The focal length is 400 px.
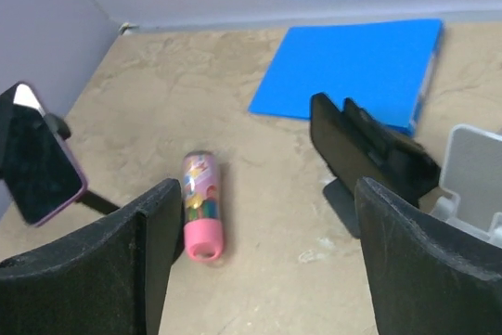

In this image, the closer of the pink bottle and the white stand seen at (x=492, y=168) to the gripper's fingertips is the white stand.
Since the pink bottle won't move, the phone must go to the right in the image to meet it.
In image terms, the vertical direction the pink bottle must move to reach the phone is up.
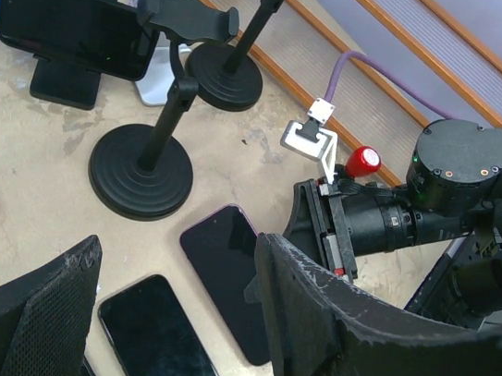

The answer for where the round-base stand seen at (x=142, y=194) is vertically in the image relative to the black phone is up.
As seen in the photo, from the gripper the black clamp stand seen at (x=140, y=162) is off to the left.
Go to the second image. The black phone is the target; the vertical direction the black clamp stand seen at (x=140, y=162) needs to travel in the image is down.
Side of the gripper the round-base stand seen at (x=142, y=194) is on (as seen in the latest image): left
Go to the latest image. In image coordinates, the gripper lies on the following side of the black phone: right.
